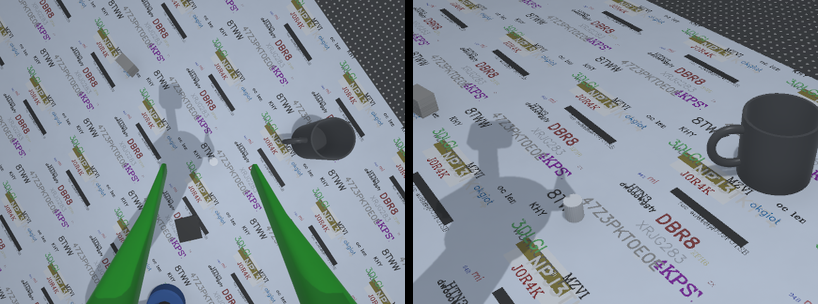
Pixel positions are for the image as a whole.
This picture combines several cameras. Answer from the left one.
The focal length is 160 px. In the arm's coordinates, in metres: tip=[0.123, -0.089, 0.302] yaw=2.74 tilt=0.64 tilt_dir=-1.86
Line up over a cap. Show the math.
Cap: pixel (213, 161)
Spot straight below the gripper: (210, 158)
Gap right in the picture ≈ 0.007 m
Gap up in the picture ≈ -0.006 m
Picture right, in the arm's axes = (cos(yaw), sin(yaw)) = (cos(2.74), sin(2.74)) = (-0.920, 0.391)
Picture up, in the arm's axes = (-sin(yaw), cos(yaw)) = (-0.391, -0.920)
Move = gap right × picture right + gap up × picture up = 0.007 × (-0.920, 0.391) + (-0.006) × (-0.391, -0.920) = (-0.004, 0.008) m
Goal = tip + move = (0.123, -0.089) + (-0.004, 0.008) = (0.119, -0.081) m
Distance to move = √((-0.004)² + 0.008²) = 0.009 m
Lined up already (within 0.02 m)? 0.009 < 0.02, so yes
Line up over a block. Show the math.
Block: pixel (127, 64)
Spot straight below the gripper: (210, 158)
Gap right in the picture ≈ -0.192 m
Gap up in the picture ≈ 0.213 m
Picture right, in the arm's axes = (cos(yaw), sin(yaw)) = (cos(2.74), sin(2.74)) = (-0.920, 0.391)
Picture up, in the arm's axes = (-sin(yaw), cos(yaw)) = (-0.391, -0.920)
Move = gap right × picture right + gap up × picture up = -0.192 × (-0.920, 0.391) + 0.213 × (-0.391, -0.920) = (0.093, -0.271) m
Goal = tip + move = (0.123, -0.089) + (0.093, -0.271) = (0.216, -0.360) m
Distance to move = √(0.093² + (-0.271)²) = 0.287 m
Lined up already (within 0.02 m)? 0.287 ≥ 0.02, so no
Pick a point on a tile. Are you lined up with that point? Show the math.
Tile: pixel (188, 229)
Spot straight below the gripper: (210, 158)
Gap right in the picture ≈ -0.052 m
Gap up in the picture ≈ -0.168 m
Picture right, in the arm's axes = (cos(yaw), sin(yaw)) = (cos(2.74), sin(2.74)) = (-0.920, 0.391)
Picture up, in the arm's axes = (-sin(yaw), cos(yaw)) = (-0.391, -0.920)
Move = gap right × picture right + gap up × picture up = -0.052 × (-0.920, 0.391) + (-0.168) × (-0.391, -0.920) = (0.114, 0.134) m
Goal = tip + move = (0.123, -0.089) + (0.114, 0.134) = (0.237, 0.045) m
Distance to move = √(0.114² + 0.134²) = 0.176 m
Lined up (within 0.02 m)? 0.176 ≥ 0.02, so no
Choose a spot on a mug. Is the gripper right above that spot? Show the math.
Mug: pixel (325, 139)
Spot straight below the gripper: (210, 158)
Gap right in the picture ≈ 0.262 m
Gap up in the picture ≈ 0.045 m
Picture right, in the arm's axes = (cos(yaw), sin(yaw)) = (cos(2.74), sin(2.74)) = (-0.920, 0.391)
Picture up, in the arm's axes = (-sin(yaw), cos(yaw)) = (-0.391, -0.920)
Move = gap right × picture right + gap up × picture up = 0.262 × (-0.920, 0.391) + 0.045 × (-0.391, -0.920) = (-0.259, 0.061) m
Goal = tip + move = (0.123, -0.089) + (-0.259, 0.061) = (-0.136, -0.028) m
Distance to move = √((-0.259)² + 0.061²) = 0.266 m
Lined up (within 0.02 m)? 0.266 ≥ 0.02, so no
